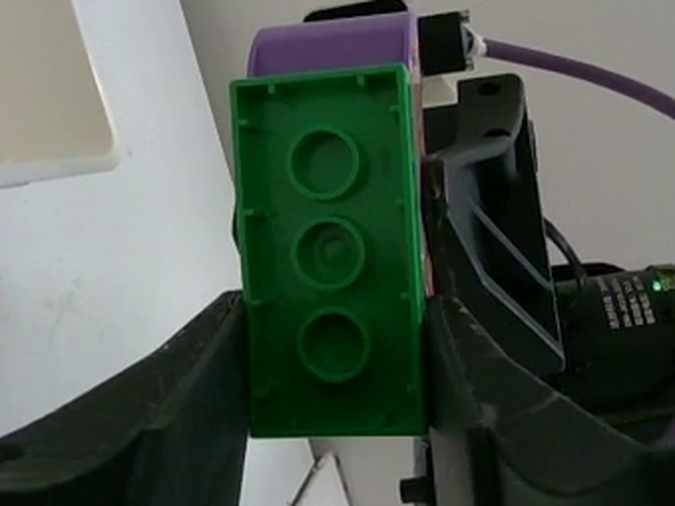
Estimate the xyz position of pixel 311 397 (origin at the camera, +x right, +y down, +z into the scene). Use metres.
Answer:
(-0.004, 0.025, 0.137)

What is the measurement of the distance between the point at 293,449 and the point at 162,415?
62.9 centimetres

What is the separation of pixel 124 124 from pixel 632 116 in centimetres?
43.1

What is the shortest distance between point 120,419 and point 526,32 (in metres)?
0.662

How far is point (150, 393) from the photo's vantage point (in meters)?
0.096

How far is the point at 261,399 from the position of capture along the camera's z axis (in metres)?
0.138

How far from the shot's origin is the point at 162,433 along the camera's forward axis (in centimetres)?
8.3

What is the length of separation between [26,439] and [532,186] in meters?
0.178

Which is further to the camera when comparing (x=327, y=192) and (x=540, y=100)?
(x=540, y=100)

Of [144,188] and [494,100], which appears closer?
[494,100]

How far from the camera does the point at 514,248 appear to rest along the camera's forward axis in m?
0.202

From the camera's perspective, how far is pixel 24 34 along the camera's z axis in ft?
1.053

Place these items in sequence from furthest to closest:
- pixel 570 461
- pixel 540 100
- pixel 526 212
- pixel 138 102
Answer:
pixel 540 100, pixel 138 102, pixel 526 212, pixel 570 461

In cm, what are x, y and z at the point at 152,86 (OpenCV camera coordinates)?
(-14.1, -12.7, 59.8)

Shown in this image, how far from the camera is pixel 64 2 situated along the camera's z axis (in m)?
0.317

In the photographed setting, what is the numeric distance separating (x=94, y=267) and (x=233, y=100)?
34.8 cm

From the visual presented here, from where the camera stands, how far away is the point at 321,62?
15.3cm

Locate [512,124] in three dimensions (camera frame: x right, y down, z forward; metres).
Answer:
(0.052, -0.038, 0.227)

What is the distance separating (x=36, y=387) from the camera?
389 mm

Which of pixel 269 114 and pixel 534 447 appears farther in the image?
pixel 269 114

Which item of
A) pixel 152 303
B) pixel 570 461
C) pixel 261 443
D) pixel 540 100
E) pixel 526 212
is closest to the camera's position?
pixel 570 461

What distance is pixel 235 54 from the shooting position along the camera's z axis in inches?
29.26

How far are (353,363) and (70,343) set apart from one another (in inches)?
12.72
